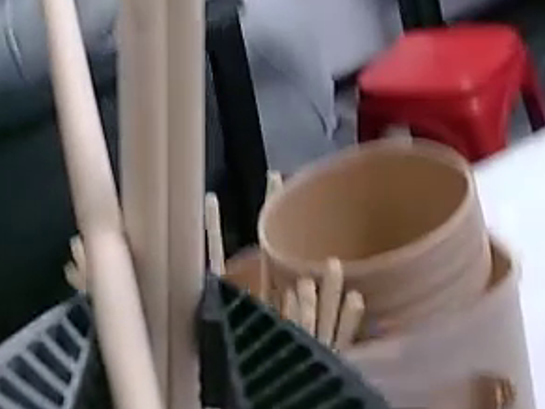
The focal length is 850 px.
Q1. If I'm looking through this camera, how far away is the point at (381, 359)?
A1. 26.0 cm

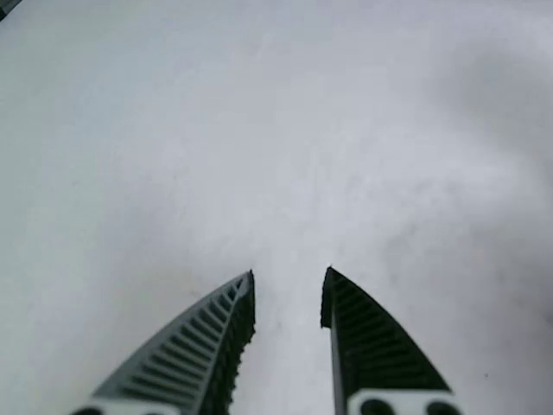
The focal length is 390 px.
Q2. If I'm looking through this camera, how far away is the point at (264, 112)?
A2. 24.3 cm

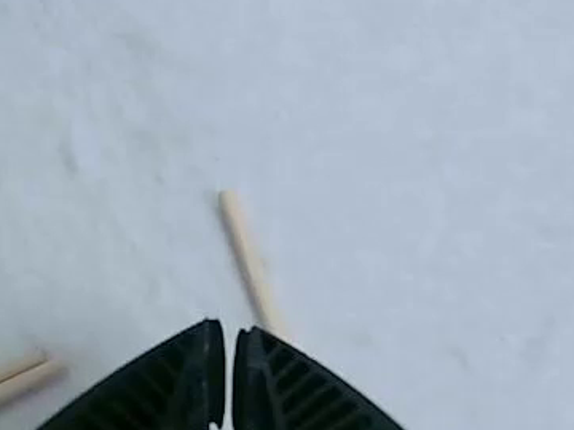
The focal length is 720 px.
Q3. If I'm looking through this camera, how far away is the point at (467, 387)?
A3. 20.3 cm

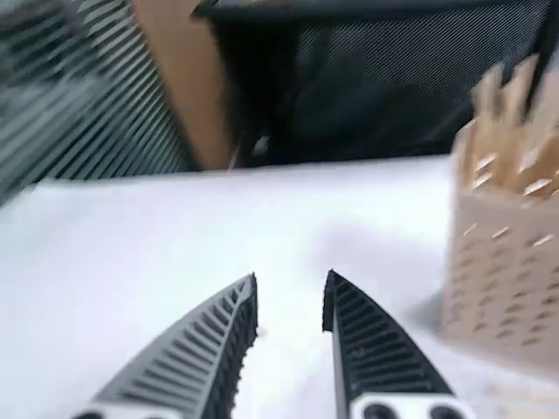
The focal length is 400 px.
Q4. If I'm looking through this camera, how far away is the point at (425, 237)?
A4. 35.2 cm

